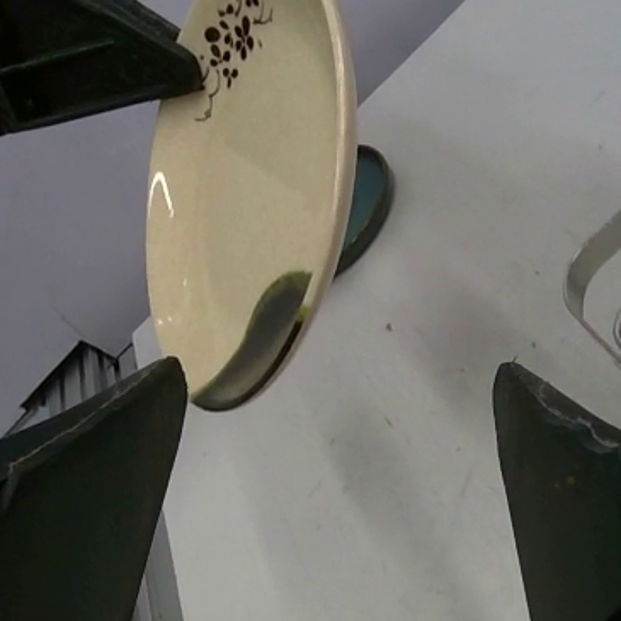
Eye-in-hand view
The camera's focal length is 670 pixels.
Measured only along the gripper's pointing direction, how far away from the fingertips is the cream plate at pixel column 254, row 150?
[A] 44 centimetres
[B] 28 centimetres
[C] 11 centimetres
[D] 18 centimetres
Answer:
C
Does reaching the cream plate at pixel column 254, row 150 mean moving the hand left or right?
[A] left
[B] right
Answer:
A
